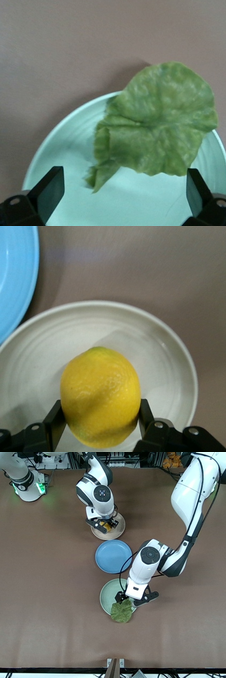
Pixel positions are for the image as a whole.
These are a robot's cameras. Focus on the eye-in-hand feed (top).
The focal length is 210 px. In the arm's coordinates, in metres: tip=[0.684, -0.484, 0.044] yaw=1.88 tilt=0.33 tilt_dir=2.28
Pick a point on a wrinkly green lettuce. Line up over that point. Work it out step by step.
Wrinkly green lettuce: at (158, 121)
Going straight down, the gripper lands at: (117, 166)
Offset right in the image ≈ 0.038 m
Offset up in the image ≈ 0.043 m
Image right, in the arm's axes = (cos(yaw), sin(yaw)) = (cos(1.88), sin(1.88)) = (-0.304, 0.953)
Image up, in the arm's axes = (-sin(yaw), cos(yaw)) = (-0.953, -0.304)
Move = offset right × image right + offset up × image up = 0.038 × (-0.304, 0.953) + 0.043 × (-0.953, -0.304) = (-0.053, 0.023) m
Target = tip + move = (0.684, -0.484) + (-0.053, 0.023) = (0.631, -0.461) m
Distance to move = √((-0.053)² + 0.023²) = 0.058 m
Lined up to begin with (within 0.02 m)? 0.058 ≥ 0.02, so no
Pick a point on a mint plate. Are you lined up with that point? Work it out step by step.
Mint plate: at (67, 145)
Going straight down, the gripper lands at: (117, 166)
Offset right in the image ≈ -0.045 m
Offset up in the image ≈ 0.022 m
Image right, in the arm's axes = (cos(yaw), sin(yaw)) = (cos(1.88), sin(1.88)) = (-0.304, 0.953)
Image up, in the arm's axes = (-sin(yaw), cos(yaw)) = (-0.953, -0.304)
Move = offset right × image right + offset up × image up = -0.045 × (-0.304, 0.953) + 0.022 × (-0.953, -0.304) = (-0.007, -0.050) m
Target = tip + move = (0.684, -0.484) + (-0.007, -0.050) = (0.677, -0.534) m
Distance to move = √((-0.007)² + (-0.050)²) = 0.050 m
Lined up (within 0.02 m)? 0.050 ≥ 0.02, so no
